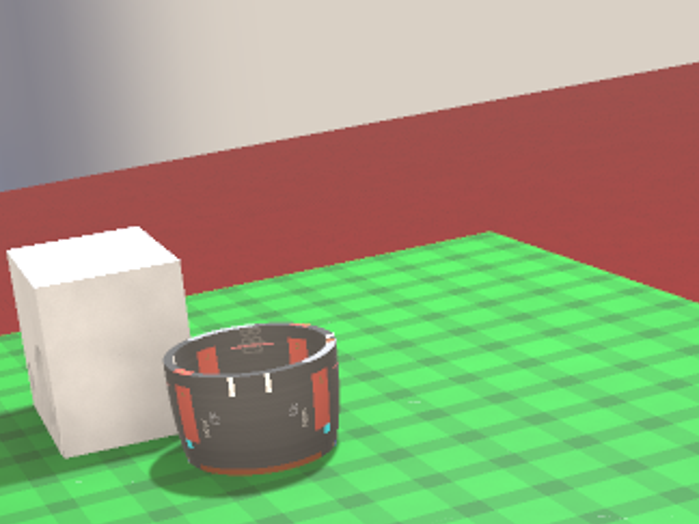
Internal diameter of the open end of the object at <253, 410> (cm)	8.1
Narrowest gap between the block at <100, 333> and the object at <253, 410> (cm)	0.4
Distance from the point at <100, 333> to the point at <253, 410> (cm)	10.9
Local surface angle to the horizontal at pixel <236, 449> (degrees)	82
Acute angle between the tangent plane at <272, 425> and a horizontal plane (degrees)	85
